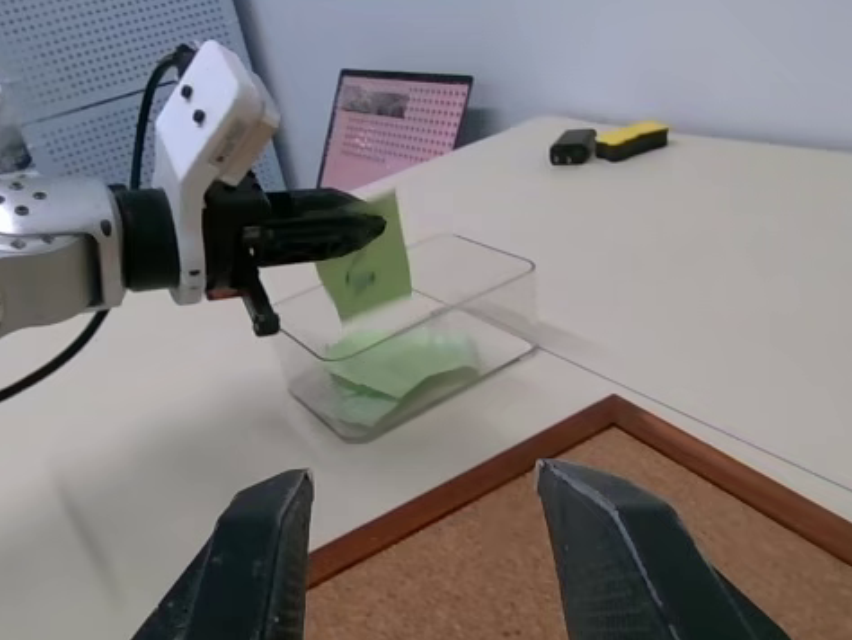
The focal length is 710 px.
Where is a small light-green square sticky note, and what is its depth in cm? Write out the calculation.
Location: (369, 279)
Endpoints: (318, 274), (403, 244)
Size in the image = sqrt((403 - 318)^2 + (274 - 244)^2) = 90 px
True size: about 5.5 cm
Depth = focal length * true size / size in the image = 710 * 5.5 / 90 = 43.4 cm
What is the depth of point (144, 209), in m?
0.320
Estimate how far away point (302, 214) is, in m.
0.360
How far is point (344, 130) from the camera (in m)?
1.198
